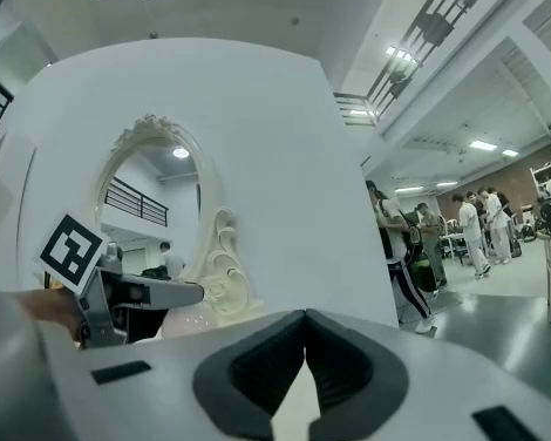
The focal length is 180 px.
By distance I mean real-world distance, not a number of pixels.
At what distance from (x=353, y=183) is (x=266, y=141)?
35.9 cm

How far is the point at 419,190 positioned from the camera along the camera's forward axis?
342.7 cm

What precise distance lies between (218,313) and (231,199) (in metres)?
0.341

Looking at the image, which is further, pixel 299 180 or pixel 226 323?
pixel 299 180

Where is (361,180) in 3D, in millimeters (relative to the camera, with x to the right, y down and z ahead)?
(330, -161, 626)

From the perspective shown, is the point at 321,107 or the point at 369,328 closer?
the point at 369,328

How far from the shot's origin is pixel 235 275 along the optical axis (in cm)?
49.6

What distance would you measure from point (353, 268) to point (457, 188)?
544.4 cm

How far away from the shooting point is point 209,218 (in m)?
0.521

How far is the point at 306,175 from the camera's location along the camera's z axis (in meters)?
0.606

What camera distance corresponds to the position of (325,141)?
0.650 m

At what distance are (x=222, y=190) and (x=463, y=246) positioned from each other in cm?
478.6

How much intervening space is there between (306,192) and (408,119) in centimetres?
253.4

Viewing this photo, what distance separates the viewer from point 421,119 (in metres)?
1.669

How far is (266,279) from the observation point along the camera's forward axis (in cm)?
51.6

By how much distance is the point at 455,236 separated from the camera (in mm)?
2719

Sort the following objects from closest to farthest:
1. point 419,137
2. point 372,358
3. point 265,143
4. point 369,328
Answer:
point 372,358 → point 369,328 → point 265,143 → point 419,137

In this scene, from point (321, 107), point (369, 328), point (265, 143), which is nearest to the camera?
point (369, 328)

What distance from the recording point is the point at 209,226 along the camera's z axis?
515 millimetres

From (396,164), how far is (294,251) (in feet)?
11.925

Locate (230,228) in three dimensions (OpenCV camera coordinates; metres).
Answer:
(-0.134, 0.022, 0.528)

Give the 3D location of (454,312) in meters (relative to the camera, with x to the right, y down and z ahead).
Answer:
(1.955, 1.049, 1.226)
